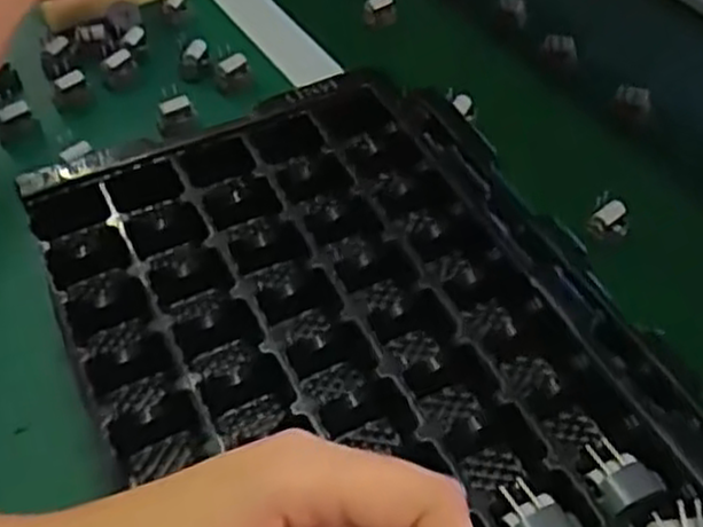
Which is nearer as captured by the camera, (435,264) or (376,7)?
(435,264)

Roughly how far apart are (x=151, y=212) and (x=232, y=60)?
230 mm

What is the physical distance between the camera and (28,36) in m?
0.673

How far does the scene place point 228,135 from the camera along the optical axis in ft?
1.478

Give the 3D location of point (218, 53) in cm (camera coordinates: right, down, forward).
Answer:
(-9.9, -15.7, 65.9)

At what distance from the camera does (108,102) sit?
0.647m

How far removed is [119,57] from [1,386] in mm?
269

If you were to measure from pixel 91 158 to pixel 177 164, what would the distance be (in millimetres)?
42

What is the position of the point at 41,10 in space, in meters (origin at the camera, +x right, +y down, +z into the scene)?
(-0.232, -0.190, 0.662)

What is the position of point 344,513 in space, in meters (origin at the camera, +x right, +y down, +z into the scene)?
(-0.002, 0.067, 0.236)

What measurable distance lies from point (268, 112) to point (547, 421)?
8.25 inches

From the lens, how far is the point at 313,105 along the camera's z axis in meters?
0.463

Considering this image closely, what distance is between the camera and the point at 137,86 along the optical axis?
0.650m

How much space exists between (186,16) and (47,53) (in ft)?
0.369

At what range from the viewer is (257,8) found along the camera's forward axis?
0.761 m

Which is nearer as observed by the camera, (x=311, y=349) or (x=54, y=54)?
(x=311, y=349)

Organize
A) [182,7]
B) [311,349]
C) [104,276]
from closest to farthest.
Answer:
[311,349] < [104,276] < [182,7]

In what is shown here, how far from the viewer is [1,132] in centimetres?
61.7

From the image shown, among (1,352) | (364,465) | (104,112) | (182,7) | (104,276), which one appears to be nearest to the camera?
(364,465)

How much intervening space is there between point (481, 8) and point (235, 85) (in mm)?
213

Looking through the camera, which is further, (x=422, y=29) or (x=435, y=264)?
(x=422, y=29)

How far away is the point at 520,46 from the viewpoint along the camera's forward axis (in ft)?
2.298

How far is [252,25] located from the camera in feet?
2.496
